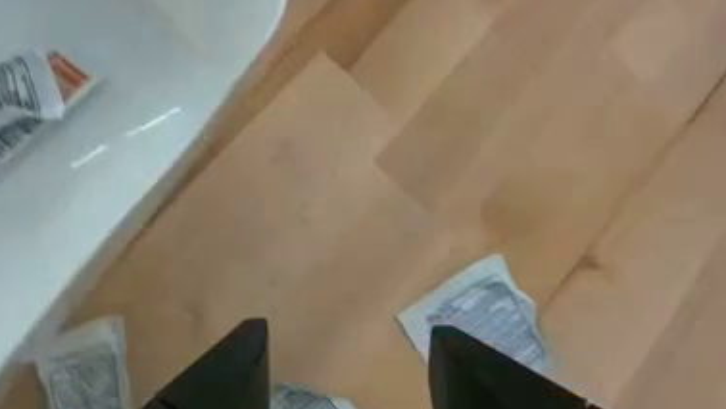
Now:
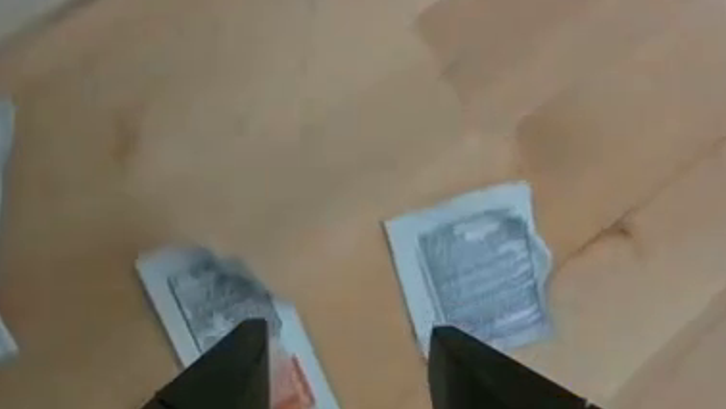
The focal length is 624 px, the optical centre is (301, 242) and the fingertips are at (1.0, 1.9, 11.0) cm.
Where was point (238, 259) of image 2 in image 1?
[299, 378]
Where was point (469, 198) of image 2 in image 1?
[457, 279]
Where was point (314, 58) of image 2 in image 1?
[308, 216]
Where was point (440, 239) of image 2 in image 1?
[443, 315]
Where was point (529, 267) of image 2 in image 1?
[519, 316]
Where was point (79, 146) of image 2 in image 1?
[168, 330]
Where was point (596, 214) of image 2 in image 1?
[563, 257]
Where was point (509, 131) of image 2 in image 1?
[474, 217]
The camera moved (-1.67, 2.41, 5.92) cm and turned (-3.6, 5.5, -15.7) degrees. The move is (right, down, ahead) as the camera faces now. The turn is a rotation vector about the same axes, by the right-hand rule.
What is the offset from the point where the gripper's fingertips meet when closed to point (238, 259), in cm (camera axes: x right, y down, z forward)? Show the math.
Match in image 1: (299, 378)
Lens distortion: small
Corrected for the turn = (299, 378) rotated by (3.6, -5.5, 15.7) degrees = (209, 325)
Shift in y = 325 − 259 = 66 px
Pixels from centre = 325 − 242 = 83 px
Depth = (focal length × move down − pixels from centre × move ahead) / shift = (624 × 2.41 − 83 × 5.92) / 66 = (1503.84 − 491.36) / 66 = 1012.48 / 66 = 15.3 cm
Right of the camera = (x − centre x) × depth / focal length = (238 − 301) × 15.3 / 624 = -1.5 cm
Down from the camera = (y − centre y) × depth / focal length = (259 − 242) × 15.3 / 624 = 0.4 cm
Offset = (right, down, depth) − fingertips = (-1.5, 0.4, 15.3) − (1.0, 1.9, 11.0) = (-2.5, -1.5, 4.3) cm
Between the fingers? no
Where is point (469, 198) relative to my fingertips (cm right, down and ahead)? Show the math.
Match in image 1: (457, 279)
Lens distortion: small
Corrected for the turn = (457, 279) rotated by (3.6, -5.5, 15.7) degrees = (385, 272)
Shift in x = 385 − 469 = -84 px
Pixels from centre = 385 − 301 = 84 px
Depth = (focal length × move right − pixels from centre × move ahead) / shift = (624 × (-1.67) − 84 × 5.92) / (-84) = (-1042.08 − 497.28) / (-84) = -1539.36 / (-84) = 18.3 cm
Right of the camera = (x − centre x) × depth / focal length = (469 − 301) × 18.3 / 624 = 4.9 cm
Down from the camera = (y − centre y) × depth / focal length = (198 − 242) × 18.3 / 624 = -1.3 cm
Offset = (right, down, depth) − fingertips = (4.9, -1.3, 18.3) − (1.0, 1.9, 11.0) = (3.9, -3.2, 7.3) cm
Between the fingers? no
